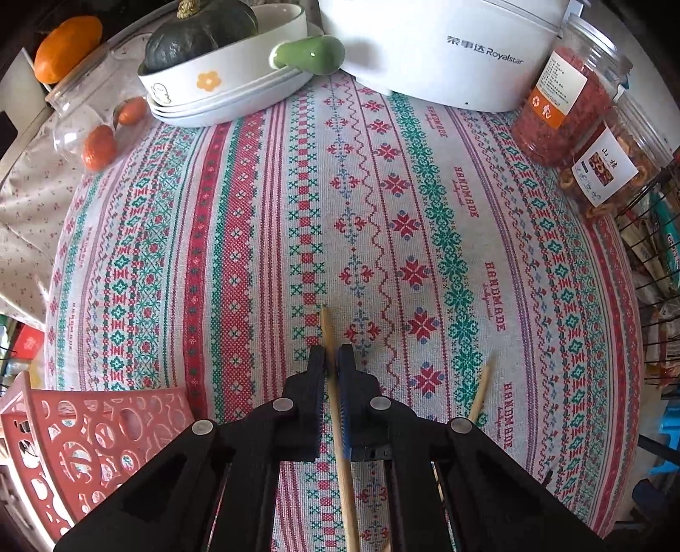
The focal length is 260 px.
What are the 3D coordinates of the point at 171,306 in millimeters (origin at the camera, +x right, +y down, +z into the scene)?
(-100, 13, 140)

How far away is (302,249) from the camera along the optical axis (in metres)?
0.147

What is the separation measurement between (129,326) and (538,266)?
28.3 centimetres

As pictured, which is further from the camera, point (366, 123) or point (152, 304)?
point (366, 123)

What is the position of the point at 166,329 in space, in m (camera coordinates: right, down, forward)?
(-0.102, 0.027, 0.137)

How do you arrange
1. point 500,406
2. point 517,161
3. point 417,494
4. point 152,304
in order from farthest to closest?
point 517,161, point 152,304, point 500,406, point 417,494

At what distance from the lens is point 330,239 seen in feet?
0.488

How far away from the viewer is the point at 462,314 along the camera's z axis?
0.134 meters

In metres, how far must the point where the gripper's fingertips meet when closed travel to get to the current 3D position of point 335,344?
0.006

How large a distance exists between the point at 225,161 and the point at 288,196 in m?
0.065

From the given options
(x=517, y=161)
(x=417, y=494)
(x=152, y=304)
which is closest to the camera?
(x=417, y=494)

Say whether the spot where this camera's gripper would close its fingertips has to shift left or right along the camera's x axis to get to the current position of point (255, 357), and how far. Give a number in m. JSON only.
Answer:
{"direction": "left", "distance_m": 0.041}

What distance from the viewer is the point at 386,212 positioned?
0.500 ft

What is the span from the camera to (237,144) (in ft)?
0.570

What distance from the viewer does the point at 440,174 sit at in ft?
0.523

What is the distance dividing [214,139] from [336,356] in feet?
0.639

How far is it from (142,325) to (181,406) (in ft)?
0.210

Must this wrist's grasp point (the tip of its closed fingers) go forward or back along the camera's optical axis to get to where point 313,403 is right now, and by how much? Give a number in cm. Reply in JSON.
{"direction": "back", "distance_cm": 4.7}

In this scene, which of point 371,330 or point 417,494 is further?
point 371,330

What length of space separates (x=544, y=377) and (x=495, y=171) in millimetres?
154

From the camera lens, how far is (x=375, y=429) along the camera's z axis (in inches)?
2.88

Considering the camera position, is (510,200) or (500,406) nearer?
(500,406)

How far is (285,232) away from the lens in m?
0.151

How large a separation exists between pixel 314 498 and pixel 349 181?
192 millimetres

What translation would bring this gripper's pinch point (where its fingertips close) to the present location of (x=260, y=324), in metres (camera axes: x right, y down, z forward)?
(-0.039, -0.014, 0.006)

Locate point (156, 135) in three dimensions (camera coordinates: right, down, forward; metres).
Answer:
(-0.180, -0.155, 0.188)

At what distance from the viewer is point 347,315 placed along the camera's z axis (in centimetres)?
13.7
